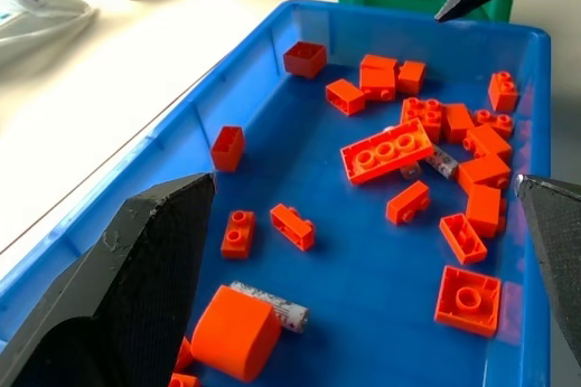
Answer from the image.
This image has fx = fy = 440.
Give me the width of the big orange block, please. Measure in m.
Probably around 0.038m.
